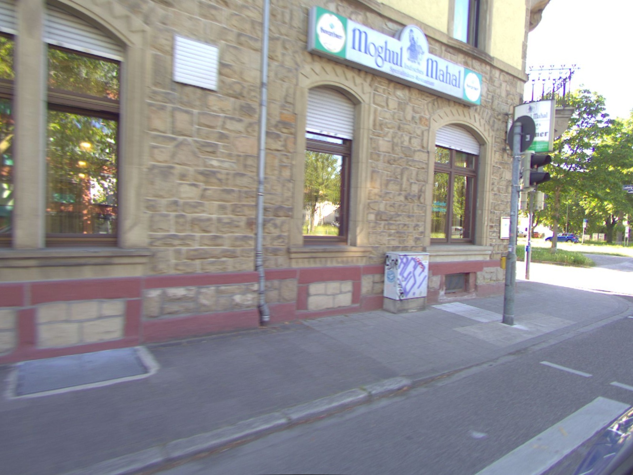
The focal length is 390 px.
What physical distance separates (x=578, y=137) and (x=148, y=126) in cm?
2311

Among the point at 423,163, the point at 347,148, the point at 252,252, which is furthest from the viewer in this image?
the point at 423,163

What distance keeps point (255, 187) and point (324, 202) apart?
1729mm

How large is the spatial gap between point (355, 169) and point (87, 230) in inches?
164

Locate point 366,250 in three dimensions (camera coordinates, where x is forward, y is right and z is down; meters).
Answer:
(6.74, 0.85, 0.21)

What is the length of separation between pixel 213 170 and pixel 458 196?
6.72 m

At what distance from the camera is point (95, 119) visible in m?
4.76

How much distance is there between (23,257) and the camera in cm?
385

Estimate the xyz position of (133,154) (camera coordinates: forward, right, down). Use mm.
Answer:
(4453, -2111, -916)

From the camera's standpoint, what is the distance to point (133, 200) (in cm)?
445

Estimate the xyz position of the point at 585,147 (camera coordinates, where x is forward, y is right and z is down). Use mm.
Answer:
(22636, 15191, -4910)

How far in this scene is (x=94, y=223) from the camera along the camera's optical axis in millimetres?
4782

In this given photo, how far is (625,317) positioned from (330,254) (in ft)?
19.0

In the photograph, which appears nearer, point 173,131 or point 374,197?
point 173,131

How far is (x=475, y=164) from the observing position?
8.98 meters

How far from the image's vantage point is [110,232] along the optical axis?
15.0ft

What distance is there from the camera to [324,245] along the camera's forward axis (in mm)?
6195

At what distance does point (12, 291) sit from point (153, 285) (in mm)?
1348

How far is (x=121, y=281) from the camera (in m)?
4.38

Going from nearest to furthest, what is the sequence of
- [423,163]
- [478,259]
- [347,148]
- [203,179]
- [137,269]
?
[137,269] → [203,179] → [347,148] → [423,163] → [478,259]

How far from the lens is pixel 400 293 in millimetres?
6843

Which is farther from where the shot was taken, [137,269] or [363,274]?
[363,274]

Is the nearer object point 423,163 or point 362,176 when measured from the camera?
point 362,176
